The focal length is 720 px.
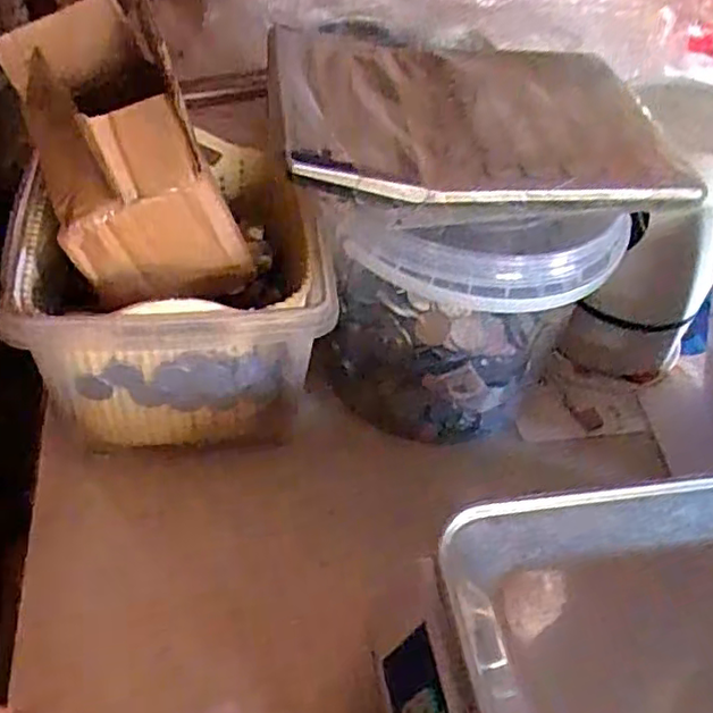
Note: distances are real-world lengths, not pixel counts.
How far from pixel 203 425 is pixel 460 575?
19.0 centimetres

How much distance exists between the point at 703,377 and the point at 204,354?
14.34 inches

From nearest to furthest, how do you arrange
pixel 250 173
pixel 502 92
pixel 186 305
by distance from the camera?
pixel 186 305
pixel 502 92
pixel 250 173

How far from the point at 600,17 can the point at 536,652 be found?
1.464 feet

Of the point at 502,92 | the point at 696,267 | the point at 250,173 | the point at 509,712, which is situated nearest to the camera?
the point at 509,712

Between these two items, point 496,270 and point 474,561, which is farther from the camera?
point 496,270

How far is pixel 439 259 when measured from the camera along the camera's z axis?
0.342 m

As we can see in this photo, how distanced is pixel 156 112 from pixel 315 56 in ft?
0.386

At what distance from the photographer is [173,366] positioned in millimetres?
363

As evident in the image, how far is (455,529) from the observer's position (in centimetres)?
26.8

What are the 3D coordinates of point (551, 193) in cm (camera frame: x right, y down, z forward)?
(8.9, -7.5, 32.9)

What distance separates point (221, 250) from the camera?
1.250 feet

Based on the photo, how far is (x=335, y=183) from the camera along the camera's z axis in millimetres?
313

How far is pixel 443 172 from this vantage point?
32.6 centimetres

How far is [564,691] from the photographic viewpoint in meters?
0.250

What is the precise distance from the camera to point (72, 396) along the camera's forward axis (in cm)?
37.0

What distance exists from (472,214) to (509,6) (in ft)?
0.744

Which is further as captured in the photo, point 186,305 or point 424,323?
point 424,323

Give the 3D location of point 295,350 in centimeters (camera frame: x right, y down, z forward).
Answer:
(-3.1, -0.3, 37.3)

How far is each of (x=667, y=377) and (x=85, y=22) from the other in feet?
1.435

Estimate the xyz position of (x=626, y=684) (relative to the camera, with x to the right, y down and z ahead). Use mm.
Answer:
(94, 114, 253)

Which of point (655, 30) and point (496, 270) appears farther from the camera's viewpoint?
point (655, 30)

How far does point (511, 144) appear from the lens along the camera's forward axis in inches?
13.70
